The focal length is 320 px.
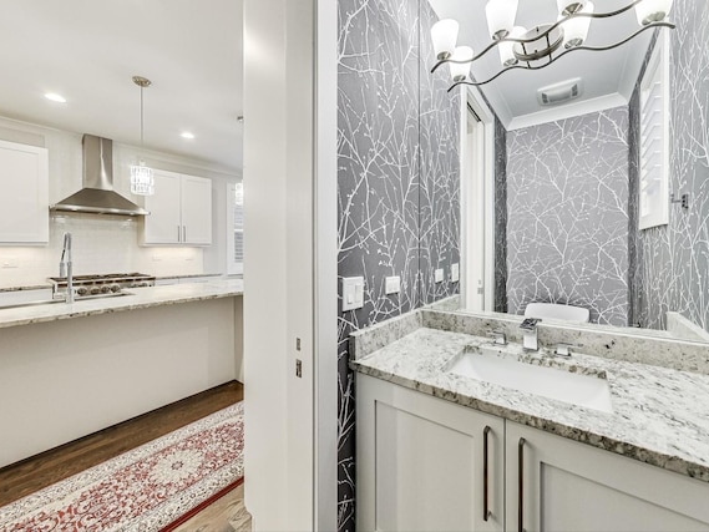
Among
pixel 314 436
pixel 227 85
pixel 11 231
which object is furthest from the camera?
pixel 11 231

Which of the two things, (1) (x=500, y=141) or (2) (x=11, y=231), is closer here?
(1) (x=500, y=141)

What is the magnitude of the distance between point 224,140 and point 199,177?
1.20 metres

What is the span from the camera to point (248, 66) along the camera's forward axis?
1.30 meters

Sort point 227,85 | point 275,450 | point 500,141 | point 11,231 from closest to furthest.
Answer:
point 275,450 < point 500,141 < point 227,85 < point 11,231

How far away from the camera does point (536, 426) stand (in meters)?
0.75

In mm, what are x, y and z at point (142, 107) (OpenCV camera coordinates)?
(-2170, -1621, 3266)

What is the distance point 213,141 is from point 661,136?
4.52 metres

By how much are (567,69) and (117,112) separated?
406cm

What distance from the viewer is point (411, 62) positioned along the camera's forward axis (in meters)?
1.47

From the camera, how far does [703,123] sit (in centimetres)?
96

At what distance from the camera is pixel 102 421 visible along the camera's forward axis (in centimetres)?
217

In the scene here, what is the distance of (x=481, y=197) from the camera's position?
5.14 ft

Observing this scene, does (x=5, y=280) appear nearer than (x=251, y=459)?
No

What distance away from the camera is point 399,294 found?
140 centimetres

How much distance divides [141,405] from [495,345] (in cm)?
251

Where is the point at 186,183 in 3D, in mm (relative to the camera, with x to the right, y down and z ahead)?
(-2545, -1243, 4817)

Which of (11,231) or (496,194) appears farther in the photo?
(11,231)

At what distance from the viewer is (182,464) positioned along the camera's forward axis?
1.82 meters

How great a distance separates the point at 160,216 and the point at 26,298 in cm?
169

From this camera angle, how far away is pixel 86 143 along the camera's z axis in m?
3.98

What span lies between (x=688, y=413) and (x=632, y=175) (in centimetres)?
81

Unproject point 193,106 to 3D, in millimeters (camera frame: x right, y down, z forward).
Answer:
(-1637, -1625, 3243)
